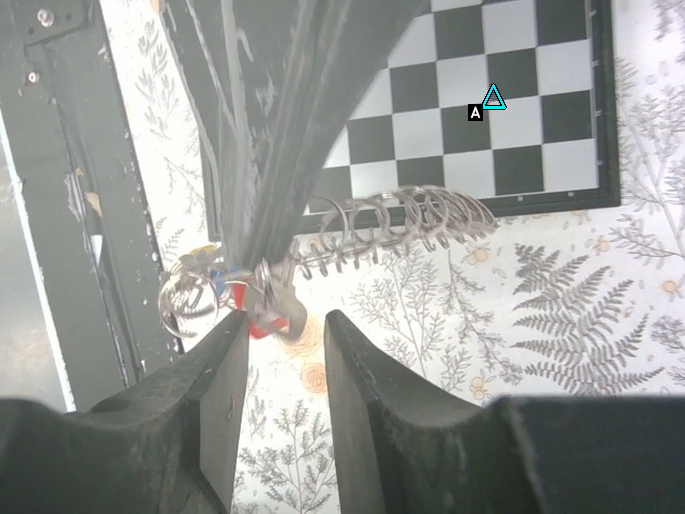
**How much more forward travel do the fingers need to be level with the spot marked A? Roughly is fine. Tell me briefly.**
Still 23 cm.

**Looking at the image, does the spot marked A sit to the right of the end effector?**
yep

